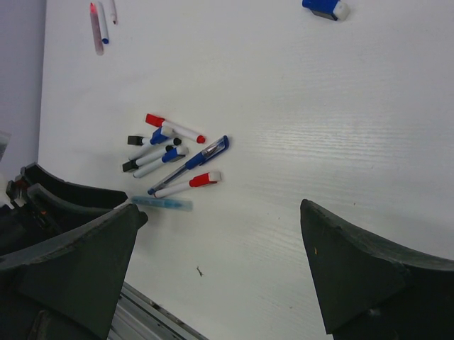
**Question:** Tell me the gap between the fingertips and the white-and-red pen at x=211, y=177. [mm]
**Answer:** ~149 millimeters

**Question:** From the jaws, how far left or right is the red cap at x=154, y=120, in mm?
**Answer:** left: 87 millimeters

**Question:** If we only count the gripper's forward direction, how far is the red cap at x=154, y=120 from the fingertips, in mm?
**Answer:** ~200 millimeters

